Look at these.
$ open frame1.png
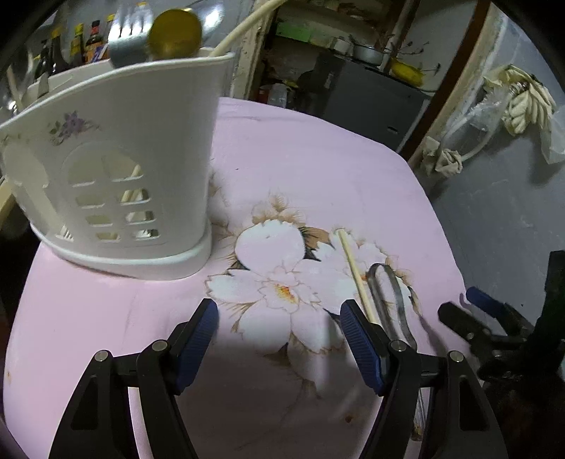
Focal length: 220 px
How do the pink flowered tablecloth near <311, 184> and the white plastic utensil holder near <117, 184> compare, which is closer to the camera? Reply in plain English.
It's the white plastic utensil holder.
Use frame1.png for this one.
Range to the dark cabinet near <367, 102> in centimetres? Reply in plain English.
Depth: 80.8 cm.
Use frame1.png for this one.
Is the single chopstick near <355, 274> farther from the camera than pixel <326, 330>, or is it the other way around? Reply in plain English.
That would be the single chopstick near <355, 274>.
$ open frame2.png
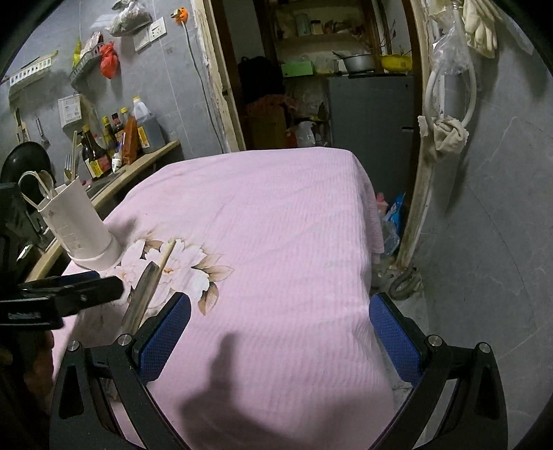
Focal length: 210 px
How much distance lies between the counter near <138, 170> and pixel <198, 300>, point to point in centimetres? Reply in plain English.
Around 61.9 cm.
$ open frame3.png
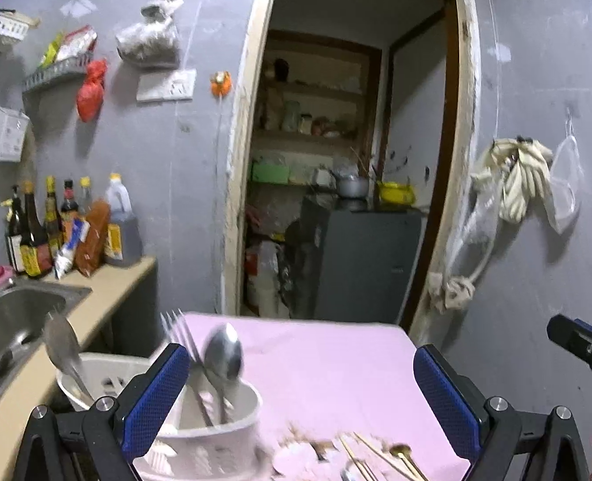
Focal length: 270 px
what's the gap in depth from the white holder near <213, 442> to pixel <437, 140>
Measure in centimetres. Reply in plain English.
Roughly 98.1 cm.
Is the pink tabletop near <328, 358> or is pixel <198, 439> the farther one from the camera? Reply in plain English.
The pink tabletop near <328, 358> is the more distant one.
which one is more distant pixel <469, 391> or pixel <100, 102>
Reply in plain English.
Pixel <100, 102>.
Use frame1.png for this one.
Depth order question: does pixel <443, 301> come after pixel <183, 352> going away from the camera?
yes
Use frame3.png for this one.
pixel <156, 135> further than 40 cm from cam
yes
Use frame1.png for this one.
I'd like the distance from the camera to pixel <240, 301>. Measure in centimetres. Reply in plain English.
Somewhere near 13.5 cm.
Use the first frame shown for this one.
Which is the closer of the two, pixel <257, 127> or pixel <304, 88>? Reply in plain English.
Pretty sure it's pixel <257, 127>.
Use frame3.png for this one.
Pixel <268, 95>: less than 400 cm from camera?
yes
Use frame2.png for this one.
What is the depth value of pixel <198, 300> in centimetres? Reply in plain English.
I'd say 16.9 cm.
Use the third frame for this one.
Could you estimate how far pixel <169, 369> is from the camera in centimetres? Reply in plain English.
I'd say 8.2 cm.
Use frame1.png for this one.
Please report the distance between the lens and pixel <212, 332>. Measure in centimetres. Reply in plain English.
Approximately 10.2 cm.
